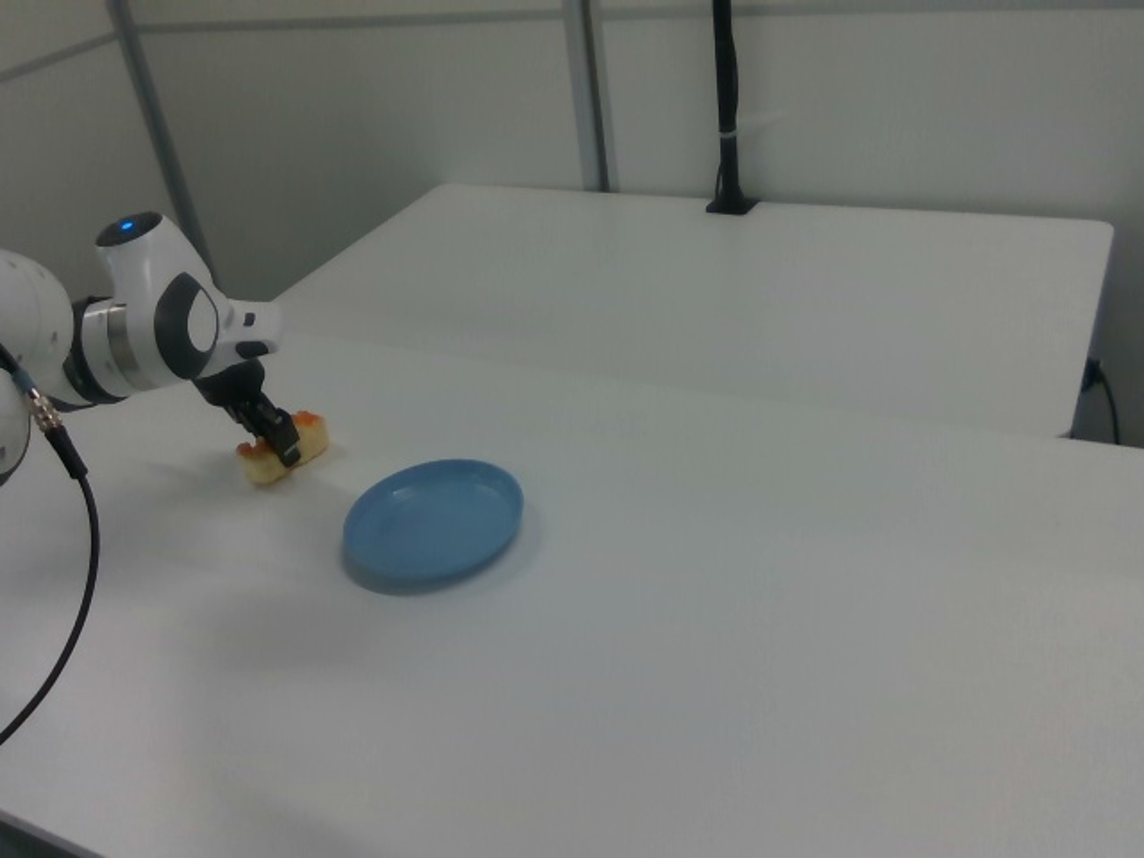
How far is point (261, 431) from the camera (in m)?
1.28
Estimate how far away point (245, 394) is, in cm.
122.8
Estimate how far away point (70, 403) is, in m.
1.08
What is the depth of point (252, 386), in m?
1.23
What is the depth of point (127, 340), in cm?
103.8
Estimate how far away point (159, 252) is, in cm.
107.6
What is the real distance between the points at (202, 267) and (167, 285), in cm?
7.5
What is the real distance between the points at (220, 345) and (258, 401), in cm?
10.0
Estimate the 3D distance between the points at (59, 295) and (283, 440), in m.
0.45
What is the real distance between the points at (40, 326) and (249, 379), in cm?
40.8
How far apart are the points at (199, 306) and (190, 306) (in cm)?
1.8
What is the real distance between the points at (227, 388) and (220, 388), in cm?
0.8
